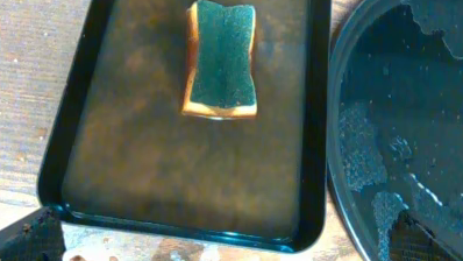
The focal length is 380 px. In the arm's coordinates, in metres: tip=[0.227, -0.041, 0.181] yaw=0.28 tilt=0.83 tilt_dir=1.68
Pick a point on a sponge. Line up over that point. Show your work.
Sponge: at (220, 87)
Going straight down, the gripper lands at: (177, 233)
Error right in the image ≈ 0.024 m
Error up in the image ≈ 0.101 m
Image right, in the arm's axes = (cos(yaw), sin(yaw)) = (cos(0.28), sin(0.28)) = (0.961, 0.276)
Image up, in the arm's axes = (-sin(yaw), cos(yaw)) = (-0.276, 0.961)
Move = error right · image right + error up · image up = 0.024 · (0.961, 0.276) + 0.101 · (-0.276, 0.961) = (-0.005, 0.104) m
Target = tip + move = (0.227, -0.041) + (-0.005, 0.104) = (0.222, 0.063) m
Distance to move = √((-0.005)² + 0.104²) = 0.104 m
Lined up before the move (within 0.02 m)? 0.104 ≥ 0.02, so no
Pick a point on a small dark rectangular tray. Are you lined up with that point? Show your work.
Small dark rectangular tray: at (150, 170)
Going straight down, the gripper lands at: (177, 233)
Error right in the image ≈ -0.022 m
Error up in the image ≈ 0.044 m
Image right, in the arm's axes = (cos(yaw), sin(yaw)) = (cos(0.28), sin(0.28)) = (0.961, 0.276)
Image up, in the arm's axes = (-sin(yaw), cos(yaw)) = (-0.276, 0.961)
Move = error right · image right + error up · image up = -0.022 · (0.961, 0.276) + 0.044 · (-0.276, 0.961) = (-0.033, 0.036) m
Target = tip + move = (0.227, -0.041) + (-0.033, 0.036) = (0.194, -0.005) m
Distance to move = √((-0.033)² + 0.036²) = 0.049 m
Lined up (within 0.02 m)? 0.049 ≥ 0.02, so no
